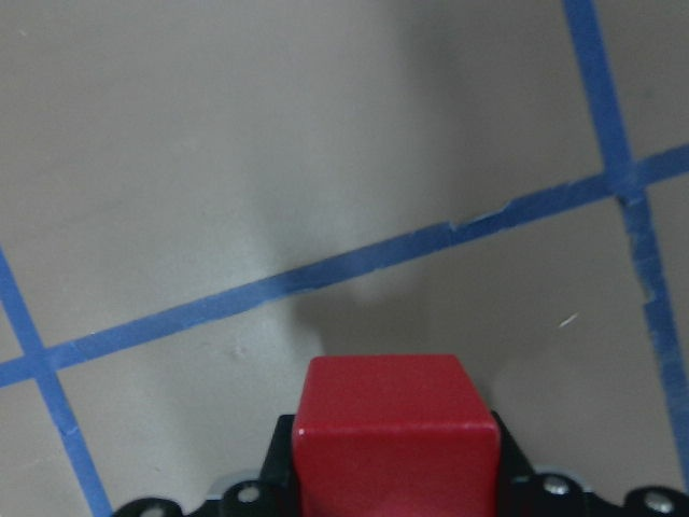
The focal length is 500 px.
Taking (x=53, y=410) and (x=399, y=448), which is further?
(x=53, y=410)

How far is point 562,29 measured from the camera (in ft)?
0.568

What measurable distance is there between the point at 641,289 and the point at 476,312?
0.061 m

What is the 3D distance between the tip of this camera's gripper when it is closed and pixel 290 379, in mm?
55

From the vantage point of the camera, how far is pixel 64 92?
189mm

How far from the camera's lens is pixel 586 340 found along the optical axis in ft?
0.622

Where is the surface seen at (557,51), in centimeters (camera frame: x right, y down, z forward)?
(7.3, -7.3, 17.4)

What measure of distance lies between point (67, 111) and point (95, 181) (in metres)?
0.028

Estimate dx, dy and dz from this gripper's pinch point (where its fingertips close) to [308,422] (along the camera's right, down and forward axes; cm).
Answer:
(-2.2, -1.6, -3.4)

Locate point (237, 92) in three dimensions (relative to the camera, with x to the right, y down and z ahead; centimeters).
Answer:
(-4.1, -6.2, 18.4)

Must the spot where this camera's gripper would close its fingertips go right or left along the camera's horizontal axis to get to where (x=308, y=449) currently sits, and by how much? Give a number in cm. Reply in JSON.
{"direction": "left", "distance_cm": 2.2}

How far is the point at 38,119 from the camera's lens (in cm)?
19.1

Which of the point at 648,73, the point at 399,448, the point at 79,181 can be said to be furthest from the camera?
the point at 79,181

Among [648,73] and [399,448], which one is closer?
[399,448]

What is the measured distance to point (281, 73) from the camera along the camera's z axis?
182 mm

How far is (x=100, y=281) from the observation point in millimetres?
200

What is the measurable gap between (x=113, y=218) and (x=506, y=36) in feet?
0.528

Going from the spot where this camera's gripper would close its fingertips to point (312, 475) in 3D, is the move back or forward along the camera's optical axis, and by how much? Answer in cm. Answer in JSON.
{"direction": "back", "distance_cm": 3.5}

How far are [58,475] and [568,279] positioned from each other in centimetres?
22.6

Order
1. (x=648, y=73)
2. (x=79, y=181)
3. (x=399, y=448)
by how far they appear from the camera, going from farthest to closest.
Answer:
(x=79, y=181), (x=648, y=73), (x=399, y=448)

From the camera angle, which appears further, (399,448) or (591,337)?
(591,337)

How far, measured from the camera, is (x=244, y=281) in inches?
7.70

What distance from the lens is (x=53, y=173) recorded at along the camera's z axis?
19.4 cm

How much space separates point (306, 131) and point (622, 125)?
0.113 m

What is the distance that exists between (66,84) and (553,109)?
181 mm

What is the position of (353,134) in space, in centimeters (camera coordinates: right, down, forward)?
(0.2, -4.7, 18.4)

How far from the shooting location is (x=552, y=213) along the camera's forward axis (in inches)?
7.21
